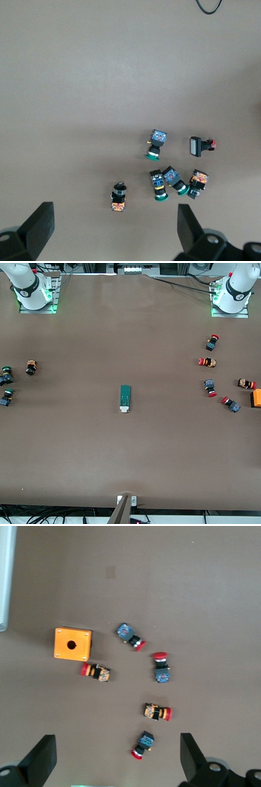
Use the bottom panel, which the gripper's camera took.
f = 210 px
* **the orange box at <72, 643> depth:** 20 in
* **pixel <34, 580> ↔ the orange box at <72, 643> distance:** 7 in
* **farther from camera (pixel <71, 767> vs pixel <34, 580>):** Pixel <71, 767>
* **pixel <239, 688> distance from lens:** 24 in
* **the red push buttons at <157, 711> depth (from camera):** 23 in
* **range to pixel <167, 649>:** 22 in
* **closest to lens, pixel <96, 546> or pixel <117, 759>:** Pixel <96, 546>
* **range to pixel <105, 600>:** 21 in
